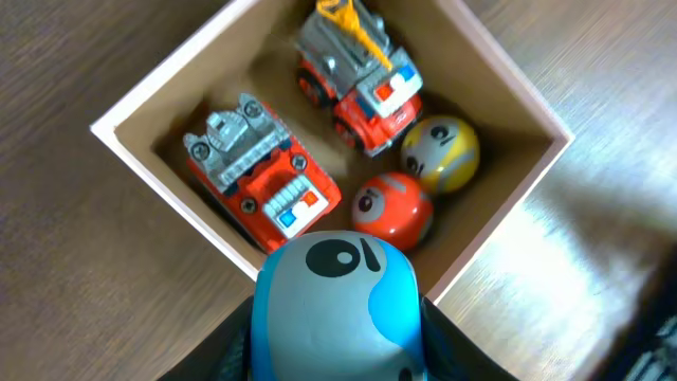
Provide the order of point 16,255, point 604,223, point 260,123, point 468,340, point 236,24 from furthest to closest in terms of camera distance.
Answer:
point 604,223 > point 16,255 > point 260,123 > point 236,24 > point 468,340

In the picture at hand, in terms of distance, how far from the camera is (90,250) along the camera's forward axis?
0.249 meters

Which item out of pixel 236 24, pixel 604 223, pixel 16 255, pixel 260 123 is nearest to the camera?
pixel 236 24

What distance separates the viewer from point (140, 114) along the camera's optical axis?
17.4 centimetres

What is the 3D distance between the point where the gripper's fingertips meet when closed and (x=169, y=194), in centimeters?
11.7

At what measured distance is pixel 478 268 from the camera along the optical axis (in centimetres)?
31.0

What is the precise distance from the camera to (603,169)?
13.37 inches

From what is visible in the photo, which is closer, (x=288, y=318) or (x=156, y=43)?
(x=288, y=318)

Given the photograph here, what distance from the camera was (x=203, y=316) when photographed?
0.264m

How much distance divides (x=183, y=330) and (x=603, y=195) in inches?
15.90

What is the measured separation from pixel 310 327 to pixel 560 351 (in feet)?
1.174

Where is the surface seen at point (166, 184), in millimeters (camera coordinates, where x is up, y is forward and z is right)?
(3, 176, -90)

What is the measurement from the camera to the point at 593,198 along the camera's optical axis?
1.105 ft

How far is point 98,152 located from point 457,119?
0.268 m

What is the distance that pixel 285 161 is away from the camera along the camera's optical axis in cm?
20.7

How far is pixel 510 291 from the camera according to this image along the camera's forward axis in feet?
1.038

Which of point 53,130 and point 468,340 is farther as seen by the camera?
point 53,130

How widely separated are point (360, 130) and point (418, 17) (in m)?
0.082

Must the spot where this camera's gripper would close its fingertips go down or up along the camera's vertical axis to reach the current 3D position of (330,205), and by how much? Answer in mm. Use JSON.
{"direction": "up", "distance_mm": 24}

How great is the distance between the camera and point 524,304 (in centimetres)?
32.0

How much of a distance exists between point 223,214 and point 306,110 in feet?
0.346

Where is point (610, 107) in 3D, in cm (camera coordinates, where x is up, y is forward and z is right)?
(8.5, 34.3, 27.3)

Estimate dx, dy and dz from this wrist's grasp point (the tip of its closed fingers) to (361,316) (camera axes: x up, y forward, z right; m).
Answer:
(0.007, -0.021, 0.005)

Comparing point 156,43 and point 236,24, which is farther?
point 156,43

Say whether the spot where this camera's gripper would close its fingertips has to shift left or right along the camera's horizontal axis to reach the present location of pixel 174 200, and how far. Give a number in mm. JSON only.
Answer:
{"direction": "left", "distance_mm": 81}

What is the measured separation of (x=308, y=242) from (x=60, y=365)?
0.886 ft

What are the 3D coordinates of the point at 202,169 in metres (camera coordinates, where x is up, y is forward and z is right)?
(0.013, 0.208, -0.084)
